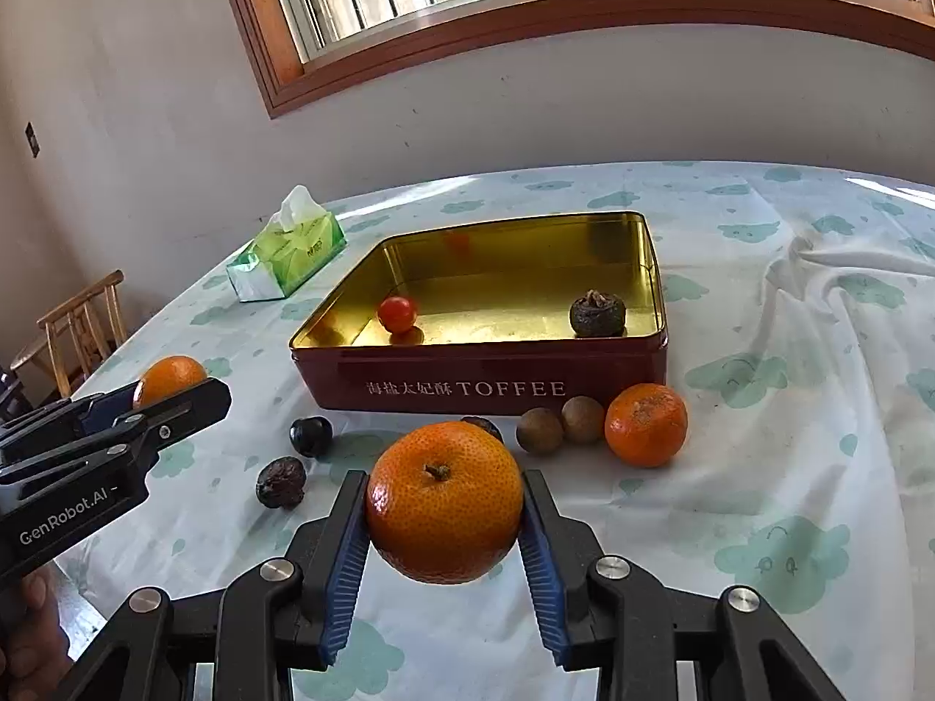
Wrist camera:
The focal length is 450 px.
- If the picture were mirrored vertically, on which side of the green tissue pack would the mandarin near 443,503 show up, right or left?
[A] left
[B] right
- [B]
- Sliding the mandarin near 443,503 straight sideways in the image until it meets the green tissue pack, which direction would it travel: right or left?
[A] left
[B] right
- [A]
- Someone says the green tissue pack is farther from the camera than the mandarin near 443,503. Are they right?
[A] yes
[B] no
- [A]
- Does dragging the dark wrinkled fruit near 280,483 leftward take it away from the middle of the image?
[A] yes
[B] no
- [A]
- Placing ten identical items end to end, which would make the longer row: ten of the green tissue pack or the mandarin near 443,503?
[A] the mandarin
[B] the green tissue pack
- [B]
